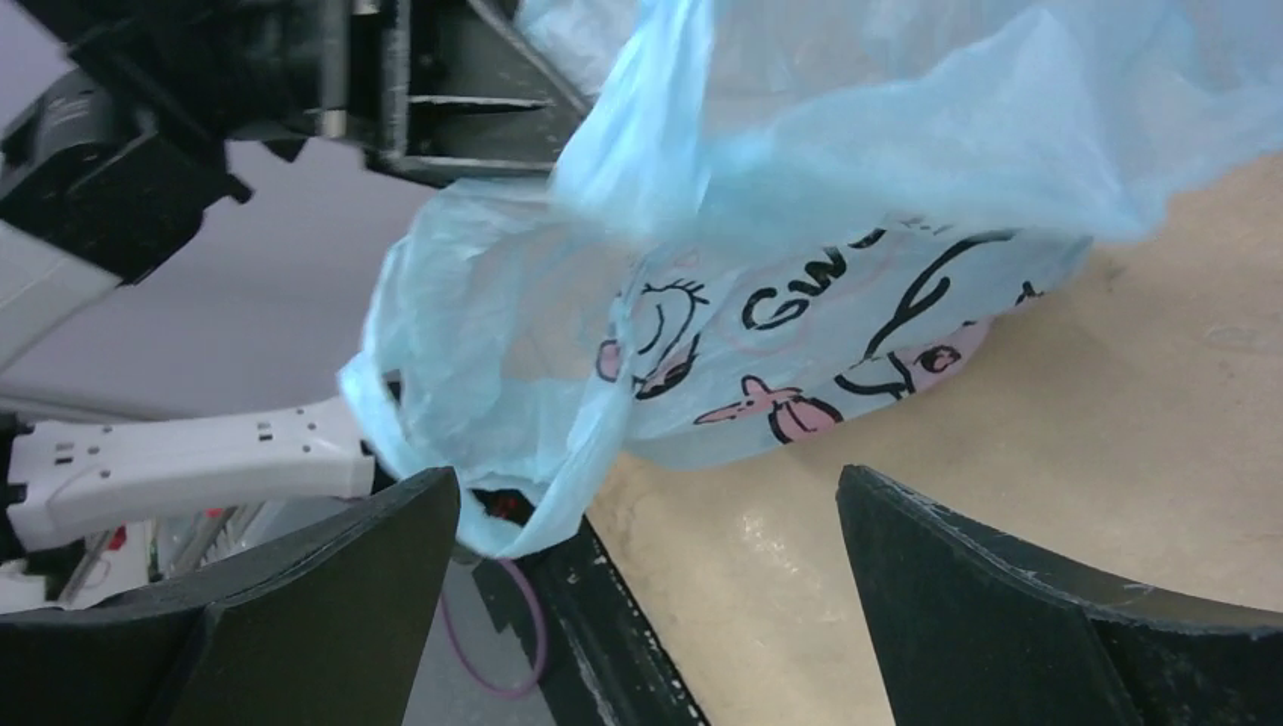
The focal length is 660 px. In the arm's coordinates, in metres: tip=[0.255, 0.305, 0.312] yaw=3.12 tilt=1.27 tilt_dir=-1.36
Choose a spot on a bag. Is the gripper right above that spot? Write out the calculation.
Bag: at (577, 333)
Where the gripper would land: (959, 571)
Error right in the picture: about -0.096 m
Error up in the picture: about 0.093 m
Picture right, in the arm's axes = (cos(yaw), sin(yaw)) = (cos(3.12), sin(3.12)) = (-1.000, 0.022)
Picture up, in the arm's axes = (-sin(yaw), cos(yaw)) = (-0.022, -1.000)
Move = error right * picture right + error up * picture up = -0.096 * (-1.000, 0.022) + 0.093 * (-0.022, -1.000) = (0.094, -0.095) m
Goal = tip + move = (0.255, 0.305) + (0.094, -0.095) = (0.349, 0.210) m
Distance to move = sqrt(0.094^2 + (-0.095)^2) = 0.134 m
Lined up (within 0.02 m)? 0.134 >= 0.02, so no
